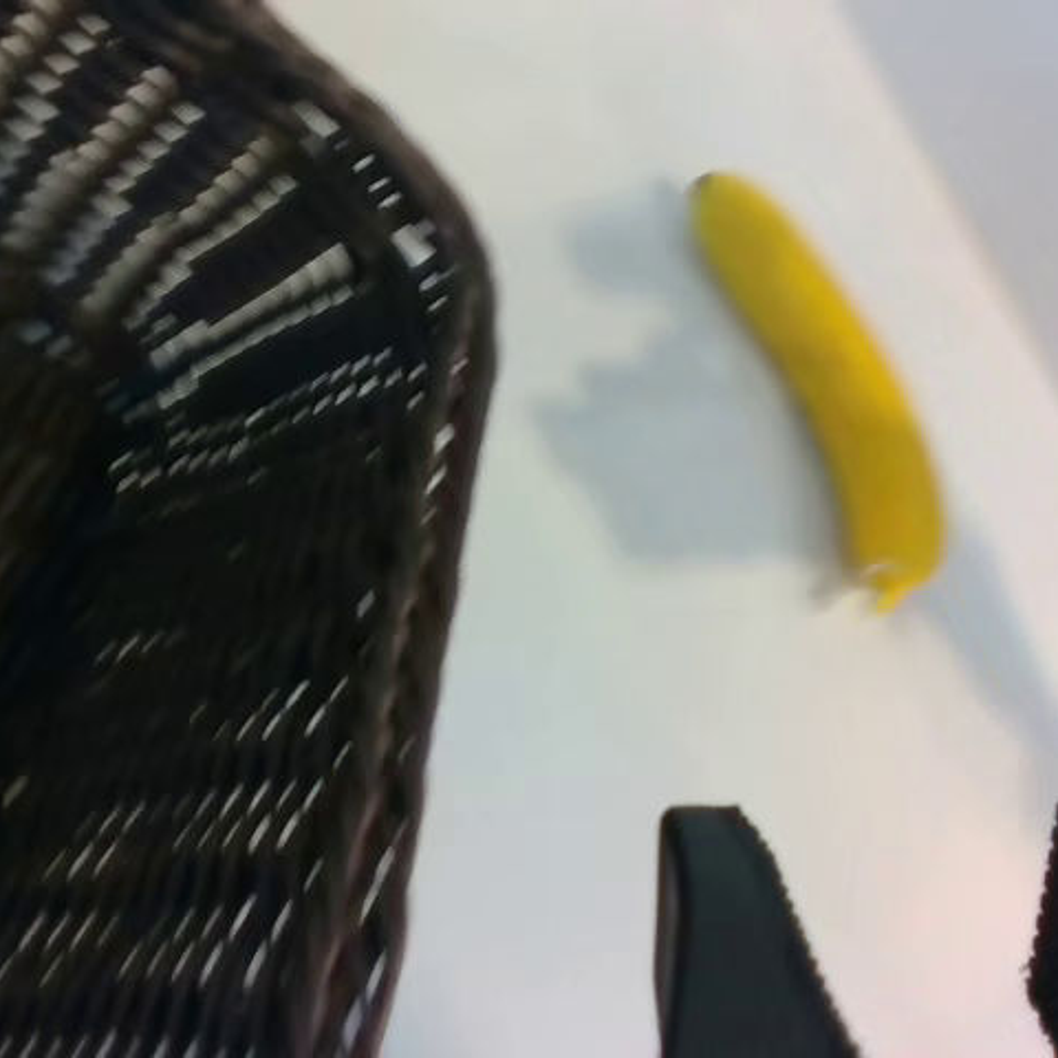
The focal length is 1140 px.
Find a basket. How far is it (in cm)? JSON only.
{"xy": [87, 314], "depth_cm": 28.3}
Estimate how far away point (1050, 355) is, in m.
0.64
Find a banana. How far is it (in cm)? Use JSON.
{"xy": [768, 270], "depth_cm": 44.6}
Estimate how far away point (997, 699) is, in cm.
50.0
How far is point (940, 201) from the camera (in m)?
0.62
